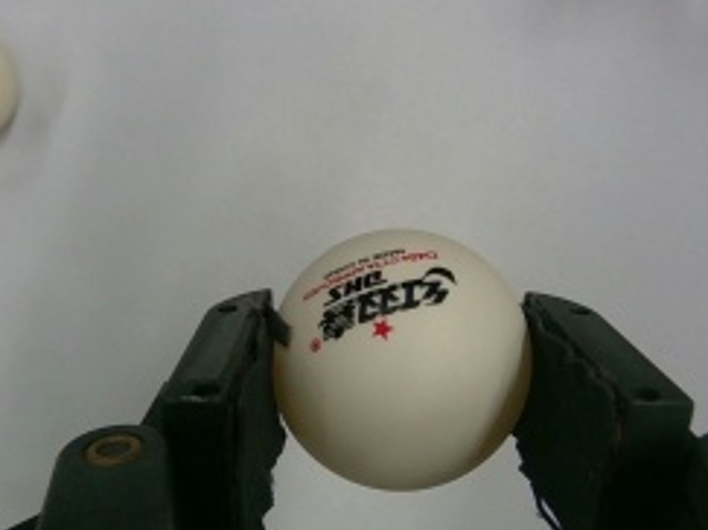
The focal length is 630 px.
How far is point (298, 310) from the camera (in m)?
0.083
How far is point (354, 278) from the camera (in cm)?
7.9
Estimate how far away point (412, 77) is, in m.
0.243
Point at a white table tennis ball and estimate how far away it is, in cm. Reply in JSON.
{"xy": [403, 359], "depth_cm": 7.4}
